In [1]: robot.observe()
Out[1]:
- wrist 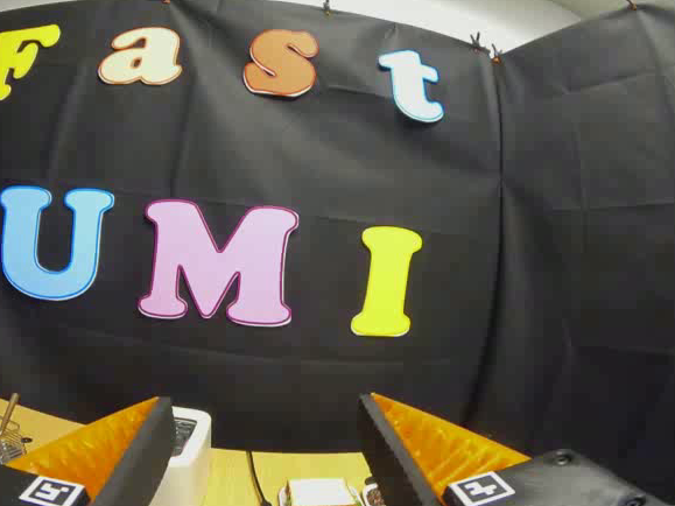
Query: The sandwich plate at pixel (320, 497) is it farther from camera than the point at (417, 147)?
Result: No.
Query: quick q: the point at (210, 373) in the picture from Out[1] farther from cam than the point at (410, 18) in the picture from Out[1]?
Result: No.
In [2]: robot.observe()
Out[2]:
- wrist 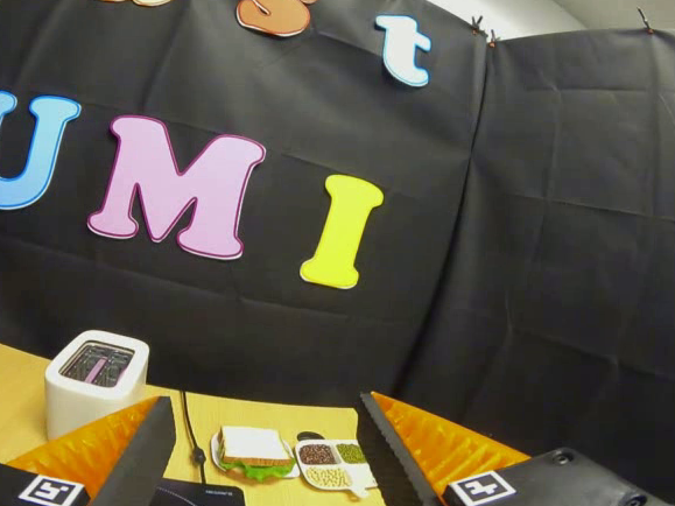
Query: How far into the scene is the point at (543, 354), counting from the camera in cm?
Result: Roughly 89.7 cm.
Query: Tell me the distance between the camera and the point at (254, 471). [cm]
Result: It's about 46.6 cm away.
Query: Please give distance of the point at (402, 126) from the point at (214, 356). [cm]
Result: Somewhere around 88.9 cm.
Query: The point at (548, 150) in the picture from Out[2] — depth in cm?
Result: 101.1 cm.
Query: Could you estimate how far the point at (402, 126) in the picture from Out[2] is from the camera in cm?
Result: Maybe 104.7 cm.
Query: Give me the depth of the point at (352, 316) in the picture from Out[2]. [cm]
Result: It's 102.8 cm away.
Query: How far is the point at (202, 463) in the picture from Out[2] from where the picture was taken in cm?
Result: It's about 47.0 cm away.
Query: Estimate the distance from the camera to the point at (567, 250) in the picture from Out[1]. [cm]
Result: Roughly 95.2 cm.
